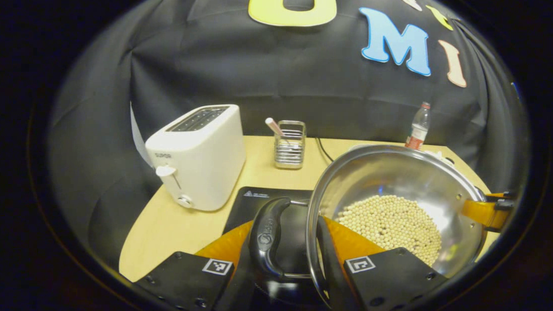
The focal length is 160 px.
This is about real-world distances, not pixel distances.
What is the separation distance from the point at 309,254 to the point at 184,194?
0.255m

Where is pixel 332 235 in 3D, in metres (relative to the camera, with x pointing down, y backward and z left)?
(0.069, -0.103, -0.042)

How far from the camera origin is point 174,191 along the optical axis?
0.256 metres

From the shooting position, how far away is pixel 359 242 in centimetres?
8.5

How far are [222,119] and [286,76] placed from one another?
32.1 centimetres

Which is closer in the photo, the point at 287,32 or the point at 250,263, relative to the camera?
the point at 250,263

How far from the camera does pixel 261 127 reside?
585 mm

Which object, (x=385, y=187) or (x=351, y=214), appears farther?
(x=385, y=187)

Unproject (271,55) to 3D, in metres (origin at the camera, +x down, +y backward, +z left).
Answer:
(-0.369, -0.432, 0.021)

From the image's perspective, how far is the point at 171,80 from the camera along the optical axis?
44.4 cm

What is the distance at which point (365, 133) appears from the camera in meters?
0.578

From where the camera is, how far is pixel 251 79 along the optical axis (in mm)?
479

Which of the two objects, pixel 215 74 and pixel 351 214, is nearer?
pixel 351 214

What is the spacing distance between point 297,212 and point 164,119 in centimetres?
63.1

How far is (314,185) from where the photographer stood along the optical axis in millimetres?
373

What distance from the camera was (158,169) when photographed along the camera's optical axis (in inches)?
8.32

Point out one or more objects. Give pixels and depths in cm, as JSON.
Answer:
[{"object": "induction cooktop", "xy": [249, 207], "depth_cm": 24.7}]

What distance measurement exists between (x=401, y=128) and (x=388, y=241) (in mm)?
630
